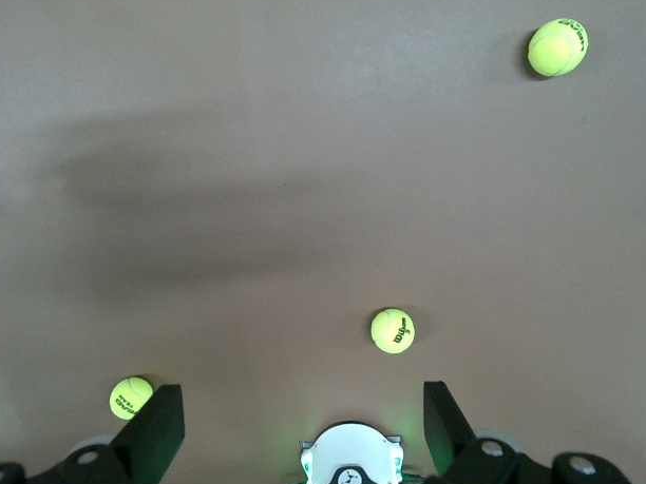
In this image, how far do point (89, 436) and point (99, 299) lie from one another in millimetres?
299

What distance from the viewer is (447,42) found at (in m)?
0.55

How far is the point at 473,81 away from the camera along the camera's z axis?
565mm

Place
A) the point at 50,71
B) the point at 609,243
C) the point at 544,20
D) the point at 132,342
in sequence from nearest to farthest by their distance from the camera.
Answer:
the point at 544,20
the point at 50,71
the point at 609,243
the point at 132,342

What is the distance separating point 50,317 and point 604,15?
971mm

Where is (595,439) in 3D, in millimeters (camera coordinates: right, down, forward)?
(504, 365, 740)

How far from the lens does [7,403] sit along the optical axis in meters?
0.77

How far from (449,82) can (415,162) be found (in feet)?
0.39

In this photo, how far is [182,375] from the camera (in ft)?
2.42

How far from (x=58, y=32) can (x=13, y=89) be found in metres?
0.11

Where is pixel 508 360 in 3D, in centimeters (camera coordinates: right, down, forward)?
(32.0, 20.4, 69.7)

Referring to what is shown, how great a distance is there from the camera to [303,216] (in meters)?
0.64

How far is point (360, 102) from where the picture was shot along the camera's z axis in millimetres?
581

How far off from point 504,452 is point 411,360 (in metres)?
0.63

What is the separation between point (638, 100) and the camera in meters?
0.56

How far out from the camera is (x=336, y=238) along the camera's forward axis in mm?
646

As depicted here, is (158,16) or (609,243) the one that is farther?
(609,243)

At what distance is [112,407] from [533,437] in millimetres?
759

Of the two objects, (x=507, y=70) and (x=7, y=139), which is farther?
(x=7, y=139)

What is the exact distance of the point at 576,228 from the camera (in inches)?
24.45

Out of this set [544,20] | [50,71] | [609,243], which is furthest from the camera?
[609,243]

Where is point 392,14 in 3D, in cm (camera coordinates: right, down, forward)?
(9.3, -30.7, 54.3)

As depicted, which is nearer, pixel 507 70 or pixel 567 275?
pixel 507 70
